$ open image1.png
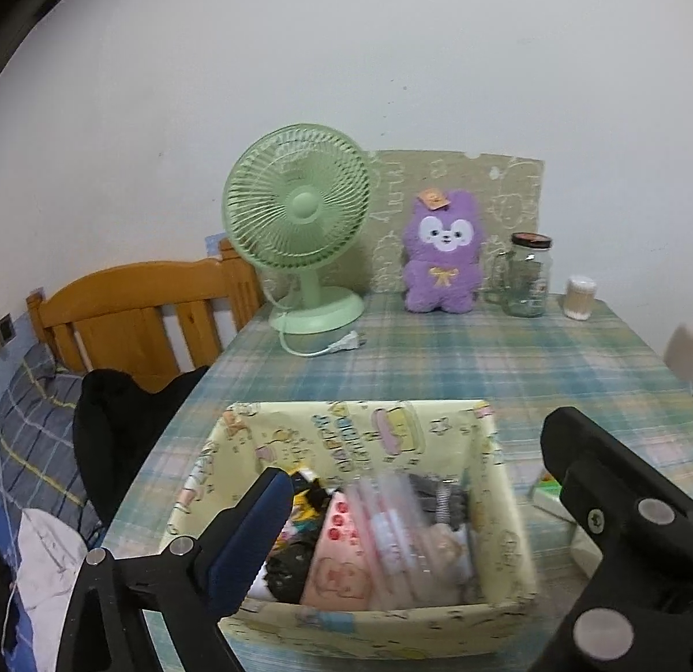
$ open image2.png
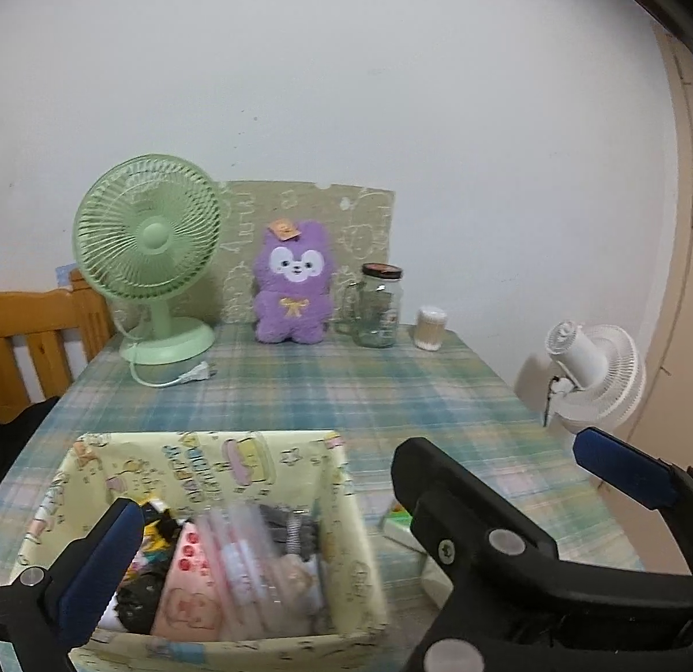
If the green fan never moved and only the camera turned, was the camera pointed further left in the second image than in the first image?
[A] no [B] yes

[A] no

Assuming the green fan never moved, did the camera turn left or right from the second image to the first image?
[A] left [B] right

[A] left

